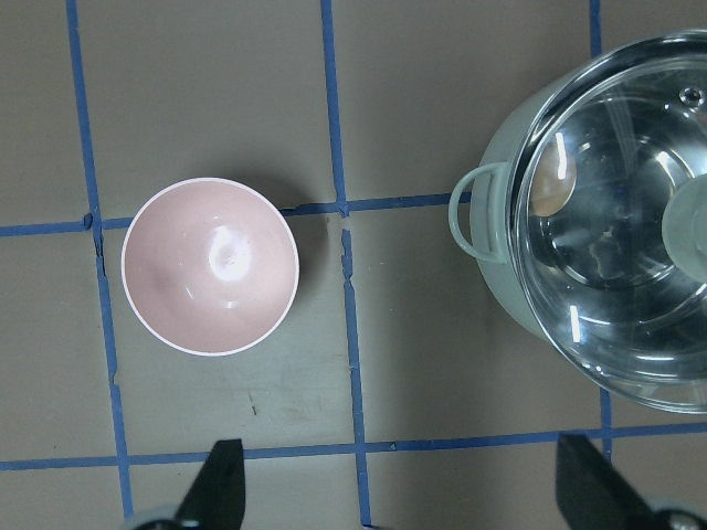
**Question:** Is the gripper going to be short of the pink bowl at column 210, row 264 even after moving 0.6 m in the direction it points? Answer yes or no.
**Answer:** no

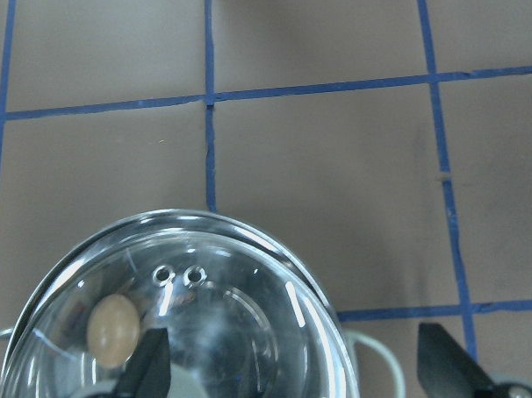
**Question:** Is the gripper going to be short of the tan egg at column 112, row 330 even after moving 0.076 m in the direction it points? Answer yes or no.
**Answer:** yes

